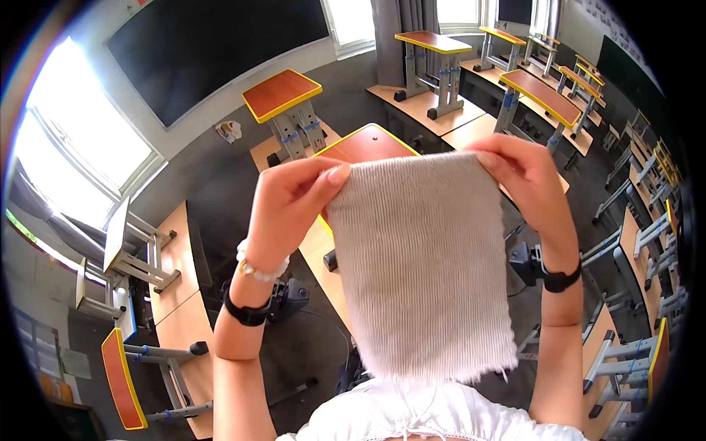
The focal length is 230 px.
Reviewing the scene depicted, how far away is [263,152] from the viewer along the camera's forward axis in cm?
107.1

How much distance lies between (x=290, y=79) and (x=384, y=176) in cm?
76.7

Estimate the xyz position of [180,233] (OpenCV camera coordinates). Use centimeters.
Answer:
(-95.4, -0.9, 102.4)

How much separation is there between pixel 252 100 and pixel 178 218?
877mm

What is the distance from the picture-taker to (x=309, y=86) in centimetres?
63.5

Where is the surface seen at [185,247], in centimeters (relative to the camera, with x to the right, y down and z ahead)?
(-87.3, 7.1, 98.3)

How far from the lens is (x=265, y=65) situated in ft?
2.656

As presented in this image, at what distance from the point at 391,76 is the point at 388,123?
0.421 meters

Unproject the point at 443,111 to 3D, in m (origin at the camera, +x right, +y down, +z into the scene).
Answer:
(0.508, -0.660, 1.007)

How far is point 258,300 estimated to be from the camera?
22.8 centimetres

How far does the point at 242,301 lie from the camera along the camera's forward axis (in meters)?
0.217

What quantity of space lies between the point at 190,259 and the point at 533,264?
1257mm

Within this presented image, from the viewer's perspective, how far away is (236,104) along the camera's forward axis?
2.982 ft

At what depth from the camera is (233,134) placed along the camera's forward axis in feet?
3.399

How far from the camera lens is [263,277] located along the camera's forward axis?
7.52 inches

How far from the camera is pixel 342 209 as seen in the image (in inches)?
6.72
